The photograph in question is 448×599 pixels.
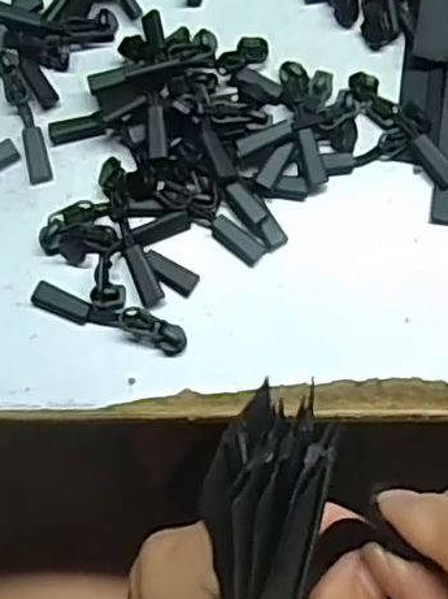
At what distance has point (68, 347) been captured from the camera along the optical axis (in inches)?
11.84

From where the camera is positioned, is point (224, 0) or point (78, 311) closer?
point (78, 311)

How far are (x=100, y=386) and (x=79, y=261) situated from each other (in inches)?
2.00

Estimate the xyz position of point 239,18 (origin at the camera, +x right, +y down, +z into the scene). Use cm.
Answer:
(0.7, -12.7, 32.9)

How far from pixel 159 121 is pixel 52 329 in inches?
3.70

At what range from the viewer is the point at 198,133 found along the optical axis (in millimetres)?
303

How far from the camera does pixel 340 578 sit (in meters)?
0.22

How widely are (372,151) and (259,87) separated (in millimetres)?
56

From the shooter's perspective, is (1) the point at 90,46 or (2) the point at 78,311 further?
(1) the point at 90,46

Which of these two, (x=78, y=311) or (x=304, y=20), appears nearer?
(x=78, y=311)

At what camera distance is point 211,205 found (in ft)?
1.00

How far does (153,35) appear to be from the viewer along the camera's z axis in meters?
0.32

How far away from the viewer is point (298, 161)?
1.010 feet

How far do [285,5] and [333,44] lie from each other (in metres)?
0.03

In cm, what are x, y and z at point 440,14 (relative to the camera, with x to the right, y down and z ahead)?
(9.4, -12.3, 31.2)

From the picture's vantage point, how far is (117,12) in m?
0.33

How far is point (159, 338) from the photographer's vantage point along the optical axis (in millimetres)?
294

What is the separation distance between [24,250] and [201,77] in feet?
0.34

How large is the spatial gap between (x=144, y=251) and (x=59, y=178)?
0.05 m

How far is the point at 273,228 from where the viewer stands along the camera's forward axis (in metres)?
0.30

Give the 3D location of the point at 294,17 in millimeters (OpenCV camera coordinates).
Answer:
(32, -128, 329)
